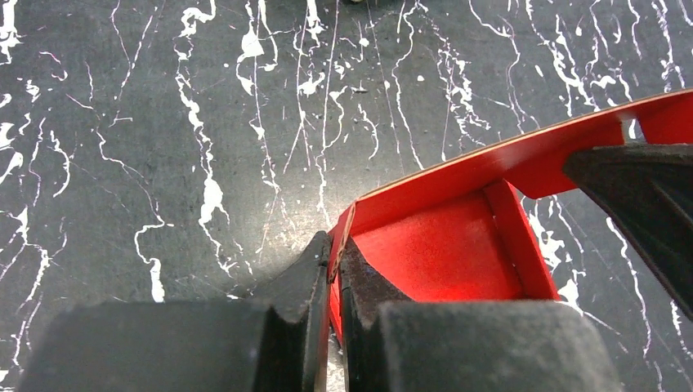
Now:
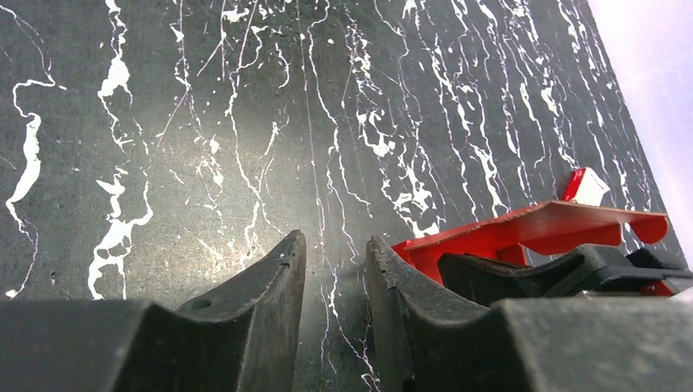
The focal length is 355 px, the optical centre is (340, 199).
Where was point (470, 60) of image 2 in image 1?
[609, 35]
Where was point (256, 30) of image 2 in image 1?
[335, 96]
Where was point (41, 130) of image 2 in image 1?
[162, 273]
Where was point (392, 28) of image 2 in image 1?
[495, 30]
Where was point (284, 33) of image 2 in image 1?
[366, 88]
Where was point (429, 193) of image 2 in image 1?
[561, 243]
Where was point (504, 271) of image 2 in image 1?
moved
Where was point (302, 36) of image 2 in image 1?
[387, 84]
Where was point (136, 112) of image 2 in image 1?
[235, 231]
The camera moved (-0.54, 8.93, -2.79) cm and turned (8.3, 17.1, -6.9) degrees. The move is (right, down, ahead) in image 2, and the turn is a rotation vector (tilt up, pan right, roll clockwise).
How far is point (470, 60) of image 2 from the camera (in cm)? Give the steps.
In image 1: (609, 35)
Lens distortion: small
Without the rotation = (609, 35) rotated by (-8.3, -17.1, 6.9) degrees = (473, 135)
Shift in y = 135 - 60 = 75 px
Pixels from centre = 135 - 199 = -64 px
Depth = (focal length * move down - pixels from centre * move ahead) / shift = (355 * 8.93 - (-64) * (-2.79)) / 75 = (3170.15 - 178.56) / 75 = 2991.59 / 75 = 39.9 cm
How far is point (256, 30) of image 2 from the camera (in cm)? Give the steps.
In image 1: (335, 96)
Lens distortion: small
Without the rotation = (335, 96) rotated by (-8.3, -17.1, 6.9) degrees = (237, 140)
Shift in y = 140 - 30 = 110 px
Pixels from centre = 140 - 199 = -59 px
Depth = (focal length * move down - pixels from centre * move ahead) / shift = (355 * 8.93 - (-59) * (-2.79)) / 110 = (3170.15 - 164.61) / 110 = 3005.54 / 110 = 27.3 cm
